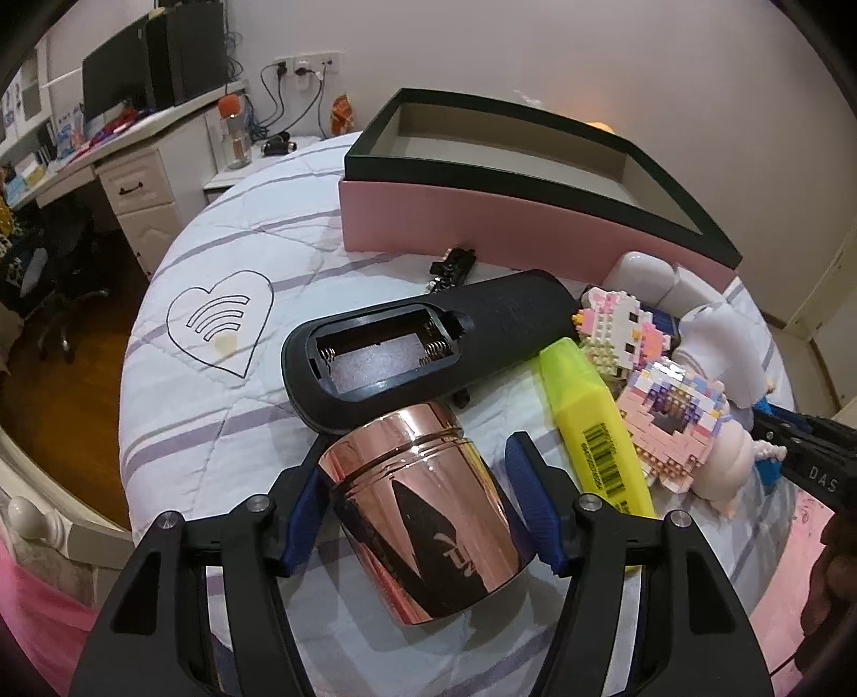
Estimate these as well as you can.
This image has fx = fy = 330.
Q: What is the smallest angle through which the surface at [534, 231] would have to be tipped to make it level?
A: 88°.
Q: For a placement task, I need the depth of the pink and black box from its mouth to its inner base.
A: 5.3 cm.
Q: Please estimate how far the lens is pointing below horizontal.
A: 53°.
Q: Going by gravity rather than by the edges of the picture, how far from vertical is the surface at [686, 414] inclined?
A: 35°.
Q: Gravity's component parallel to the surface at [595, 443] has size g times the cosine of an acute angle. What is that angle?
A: 50°.
